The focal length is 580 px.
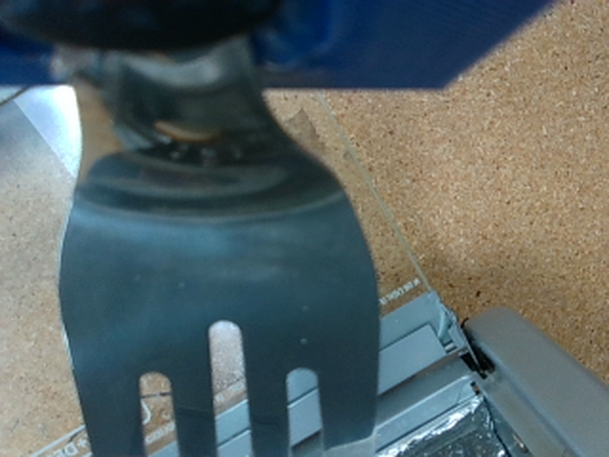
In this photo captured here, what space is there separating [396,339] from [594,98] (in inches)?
6.01

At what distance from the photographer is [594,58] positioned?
0.874 feet

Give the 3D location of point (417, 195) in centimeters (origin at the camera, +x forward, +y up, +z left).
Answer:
(27.2, 1.4, -4.9)

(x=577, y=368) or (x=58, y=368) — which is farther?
(x=58, y=368)

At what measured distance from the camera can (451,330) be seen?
0.208 m

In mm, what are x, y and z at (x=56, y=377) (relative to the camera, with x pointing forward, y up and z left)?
(275, -71, 121)

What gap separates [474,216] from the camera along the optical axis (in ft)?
0.907

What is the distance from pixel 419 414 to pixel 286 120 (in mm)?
136

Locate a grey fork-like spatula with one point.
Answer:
(219, 286)

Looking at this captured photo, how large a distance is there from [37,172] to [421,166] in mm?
172

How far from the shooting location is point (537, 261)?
28.3 centimetres

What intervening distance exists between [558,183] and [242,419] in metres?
0.180

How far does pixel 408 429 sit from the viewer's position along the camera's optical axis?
7.81 inches

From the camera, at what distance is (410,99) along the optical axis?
264mm

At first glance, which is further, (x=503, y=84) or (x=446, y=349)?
(x=503, y=84)

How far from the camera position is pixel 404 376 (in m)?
0.209

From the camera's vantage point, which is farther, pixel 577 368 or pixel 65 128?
pixel 65 128

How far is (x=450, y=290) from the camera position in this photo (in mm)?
283
